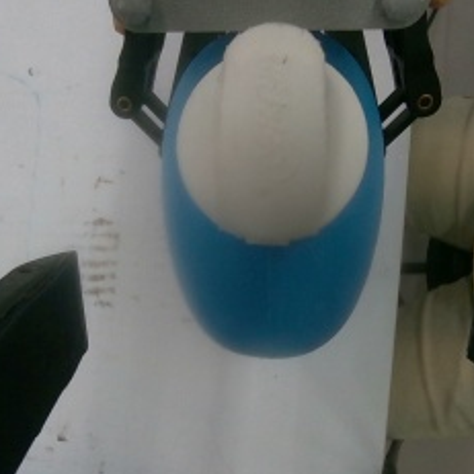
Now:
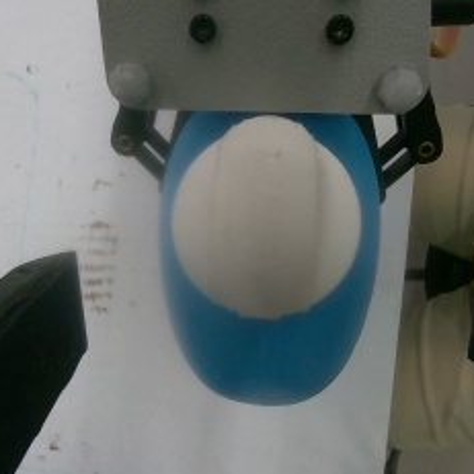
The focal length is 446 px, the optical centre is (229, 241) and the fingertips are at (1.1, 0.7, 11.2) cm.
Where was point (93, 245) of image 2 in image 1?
[96, 241]
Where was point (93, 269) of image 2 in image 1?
[96, 265]
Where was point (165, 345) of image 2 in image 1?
[167, 338]
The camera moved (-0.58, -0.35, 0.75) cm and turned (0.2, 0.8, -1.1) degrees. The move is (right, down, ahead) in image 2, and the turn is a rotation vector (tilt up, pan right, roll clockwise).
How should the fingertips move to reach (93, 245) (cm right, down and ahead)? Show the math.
Match in image 1: (96, 241)
Lens distortion: small
With the camera's turn undone = (96, 241) rotated by (-0.2, -0.8, 1.1) degrees = (89, 240)
Disparity in y = 240 − 245 = -5 px, too small to triangulate
Estimated depth ≈ 34.8 cm
Right of the camera = (x − centre x) × depth / focal length = (93 − 229) × 34.8 / 446 = -10.6 cm
Down from the camera = (y − centre y) × depth / focal length = (245 − 241) × 34.8 / 446 = 0.3 cm
Offset = (right, down, depth) − fingertips = (-10.6, 0.3, 34.8) − (1.1, 0.7, 11.2) = (-11.7, -0.4, 23.6) cm
Between the fingers? no
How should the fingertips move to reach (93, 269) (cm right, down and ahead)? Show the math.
Match in image 1: (96, 265)
Lens distortion: small
With the camera's turn undone = (96, 265) rotated by (-0.2, -0.8, 1.1) degrees = (89, 264)
Disparity in y = 264 − 269 = -5 px, too small to triangulate
Estimated depth ≈ 35.0 cm
Right of the camera = (x − centre x) × depth / focal length = (93 − 229) × 35.0 / 446 = -10.7 cm
Down from the camera = (y − centre y) × depth / focal length = (269 − 241) × 35.0 / 446 = 2.2 cm
Offset = (right, down, depth) − fingertips = (-10.7, 2.2, 35.0) − (1.1, 0.7, 11.2) = (-11.8, 1.5, 23.8) cm
Between the fingers? no
